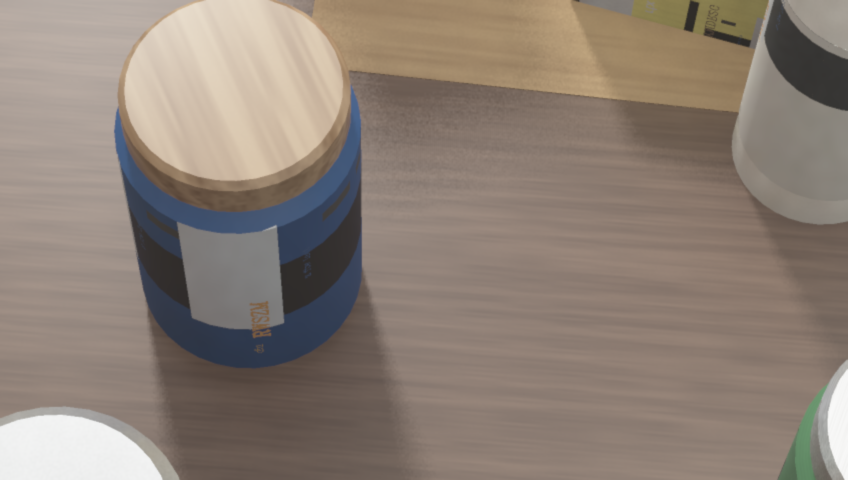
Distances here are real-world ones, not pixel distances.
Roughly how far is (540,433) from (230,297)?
0.10 m

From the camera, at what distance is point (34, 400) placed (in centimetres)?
66.8

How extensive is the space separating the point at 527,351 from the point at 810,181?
0.10 m

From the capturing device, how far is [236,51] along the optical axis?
59.8cm

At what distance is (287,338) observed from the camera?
65.5 centimetres

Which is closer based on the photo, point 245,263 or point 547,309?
point 245,263

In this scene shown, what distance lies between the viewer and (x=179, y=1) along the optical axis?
2.419 feet

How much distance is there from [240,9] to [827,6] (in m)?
0.16

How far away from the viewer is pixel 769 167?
0.69m

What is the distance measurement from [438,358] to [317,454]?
4.8cm

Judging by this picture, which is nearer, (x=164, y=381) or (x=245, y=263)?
(x=245, y=263)

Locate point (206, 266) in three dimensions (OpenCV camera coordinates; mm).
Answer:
(-59, 7, 613)

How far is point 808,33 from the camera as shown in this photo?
2.045ft

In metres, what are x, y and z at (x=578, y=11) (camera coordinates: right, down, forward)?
(0.051, -0.075, 0.738)

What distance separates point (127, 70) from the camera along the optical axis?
0.59 meters

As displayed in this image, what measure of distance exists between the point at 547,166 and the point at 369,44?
7.3 cm

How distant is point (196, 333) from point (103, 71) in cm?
11.4

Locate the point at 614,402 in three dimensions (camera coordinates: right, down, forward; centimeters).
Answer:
(5.7, 4.9, 67.1)

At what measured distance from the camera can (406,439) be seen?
0.66 metres

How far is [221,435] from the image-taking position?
0.66 metres

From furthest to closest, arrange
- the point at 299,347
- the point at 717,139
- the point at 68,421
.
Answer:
the point at 717,139 → the point at 299,347 → the point at 68,421

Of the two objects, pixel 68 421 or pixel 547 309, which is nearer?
pixel 68 421

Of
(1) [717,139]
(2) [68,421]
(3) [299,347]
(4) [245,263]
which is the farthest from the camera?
(1) [717,139]
